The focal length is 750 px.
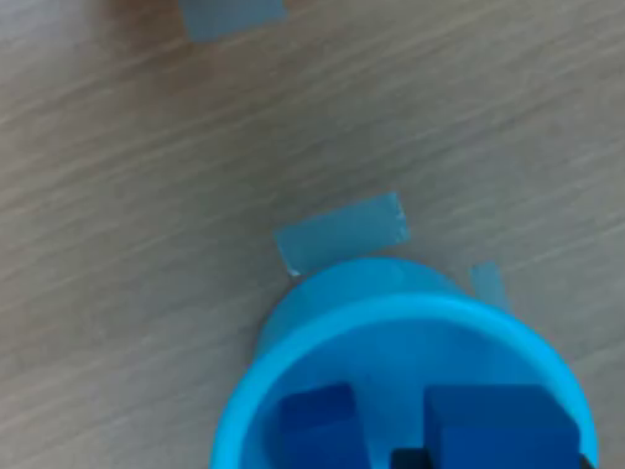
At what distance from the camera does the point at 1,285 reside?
255 mm

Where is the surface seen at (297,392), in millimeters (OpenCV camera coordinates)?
(-5, 55, 260)

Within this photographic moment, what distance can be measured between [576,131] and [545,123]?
0.011 meters

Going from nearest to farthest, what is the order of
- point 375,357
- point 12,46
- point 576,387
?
point 576,387 < point 12,46 < point 375,357

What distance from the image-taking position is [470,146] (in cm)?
25.1

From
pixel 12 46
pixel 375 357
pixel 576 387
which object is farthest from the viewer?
pixel 375 357

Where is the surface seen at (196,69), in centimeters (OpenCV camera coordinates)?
(-3.7, -5.2, 24.2)

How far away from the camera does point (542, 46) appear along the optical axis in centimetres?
24.5

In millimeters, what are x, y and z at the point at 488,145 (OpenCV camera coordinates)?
(59, -30, 251)

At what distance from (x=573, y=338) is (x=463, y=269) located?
0.048 metres

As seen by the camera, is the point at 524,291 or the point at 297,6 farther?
the point at 524,291

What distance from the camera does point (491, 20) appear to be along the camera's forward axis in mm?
242

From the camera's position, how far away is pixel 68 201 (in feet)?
0.819

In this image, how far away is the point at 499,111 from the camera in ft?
0.816

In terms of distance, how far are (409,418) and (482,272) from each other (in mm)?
57

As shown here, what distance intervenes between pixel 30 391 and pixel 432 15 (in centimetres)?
18.4

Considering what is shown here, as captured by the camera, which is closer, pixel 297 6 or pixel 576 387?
pixel 576 387

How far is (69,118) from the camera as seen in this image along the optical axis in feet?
0.800

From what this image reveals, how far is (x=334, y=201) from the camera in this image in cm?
25.3

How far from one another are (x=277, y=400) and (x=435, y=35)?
0.432ft

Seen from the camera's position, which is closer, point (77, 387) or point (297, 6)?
point (297, 6)

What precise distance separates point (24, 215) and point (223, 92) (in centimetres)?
7.6

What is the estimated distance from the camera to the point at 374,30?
0.242 m
